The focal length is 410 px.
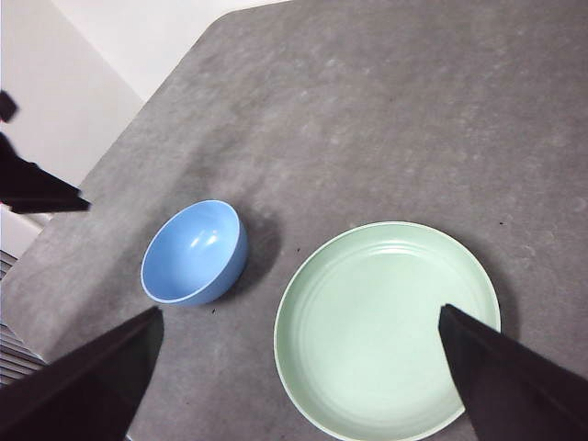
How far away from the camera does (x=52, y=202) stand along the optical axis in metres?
0.384

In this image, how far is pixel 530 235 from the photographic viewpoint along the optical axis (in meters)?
0.369

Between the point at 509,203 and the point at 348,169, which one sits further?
the point at 348,169

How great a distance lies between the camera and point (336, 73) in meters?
0.639

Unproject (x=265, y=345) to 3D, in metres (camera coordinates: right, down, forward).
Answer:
(-0.037, 0.129, 0.422)

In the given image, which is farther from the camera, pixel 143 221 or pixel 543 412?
pixel 143 221

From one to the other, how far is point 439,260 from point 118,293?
0.429 metres

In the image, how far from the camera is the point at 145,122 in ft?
2.716

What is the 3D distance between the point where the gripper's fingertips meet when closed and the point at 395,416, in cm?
25.3

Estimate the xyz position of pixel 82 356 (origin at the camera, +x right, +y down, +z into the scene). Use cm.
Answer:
(-4.8, 3.0, 9.1)

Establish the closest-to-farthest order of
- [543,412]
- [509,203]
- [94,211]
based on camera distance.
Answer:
[543,412] → [509,203] → [94,211]

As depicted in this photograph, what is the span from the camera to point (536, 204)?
15.05 inches

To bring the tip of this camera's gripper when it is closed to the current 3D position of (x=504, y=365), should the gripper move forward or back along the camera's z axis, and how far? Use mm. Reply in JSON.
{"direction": "back", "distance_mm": 35}

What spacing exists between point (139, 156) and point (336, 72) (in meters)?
0.389

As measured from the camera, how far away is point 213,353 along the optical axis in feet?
1.460

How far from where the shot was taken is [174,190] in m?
0.652

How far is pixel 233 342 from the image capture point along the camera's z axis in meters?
0.441

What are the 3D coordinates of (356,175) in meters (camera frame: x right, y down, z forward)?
(0.067, -0.052, 0.500)

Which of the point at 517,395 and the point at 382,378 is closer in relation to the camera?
the point at 517,395

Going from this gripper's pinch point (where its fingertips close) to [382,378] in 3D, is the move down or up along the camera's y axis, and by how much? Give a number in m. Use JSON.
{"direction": "down", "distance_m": 0.105}

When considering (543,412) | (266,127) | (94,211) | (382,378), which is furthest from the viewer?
(94,211)

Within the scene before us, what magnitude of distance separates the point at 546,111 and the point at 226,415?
44.5 cm

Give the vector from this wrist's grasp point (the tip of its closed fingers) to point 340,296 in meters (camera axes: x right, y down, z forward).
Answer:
(0.037, 0.046, 0.284)

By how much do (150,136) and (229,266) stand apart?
0.452 meters

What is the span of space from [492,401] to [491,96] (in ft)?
1.506

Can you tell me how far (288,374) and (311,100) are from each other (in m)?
0.409

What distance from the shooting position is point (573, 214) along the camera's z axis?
14.26 inches
